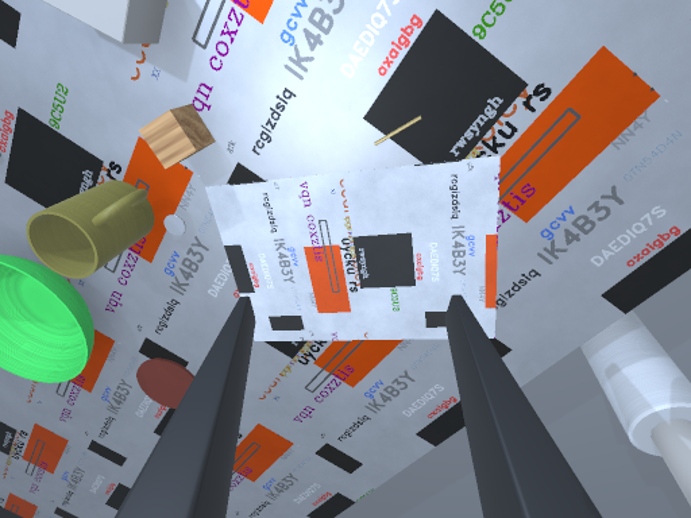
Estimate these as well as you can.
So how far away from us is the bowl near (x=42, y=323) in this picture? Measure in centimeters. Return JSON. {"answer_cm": 55.9}
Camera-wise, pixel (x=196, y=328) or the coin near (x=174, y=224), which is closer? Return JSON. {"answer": "coin near (x=174, y=224)"}
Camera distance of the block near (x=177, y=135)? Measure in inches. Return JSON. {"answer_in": 14.1}
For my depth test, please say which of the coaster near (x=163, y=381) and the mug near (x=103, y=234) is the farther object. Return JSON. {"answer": "coaster"}
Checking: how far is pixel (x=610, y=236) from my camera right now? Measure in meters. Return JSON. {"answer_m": 0.379}
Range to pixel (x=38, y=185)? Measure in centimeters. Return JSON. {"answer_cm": 45.6}
